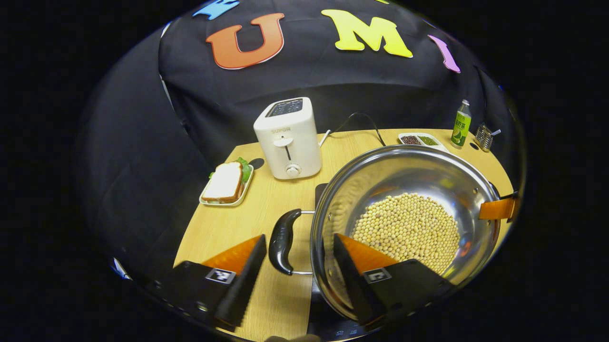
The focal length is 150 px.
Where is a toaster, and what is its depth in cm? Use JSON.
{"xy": [287, 139], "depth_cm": 26.6}
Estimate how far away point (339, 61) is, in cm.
36.9
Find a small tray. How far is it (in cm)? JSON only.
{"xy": [239, 201], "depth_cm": 30.1}
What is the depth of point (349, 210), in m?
0.184
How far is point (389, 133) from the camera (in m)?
0.452
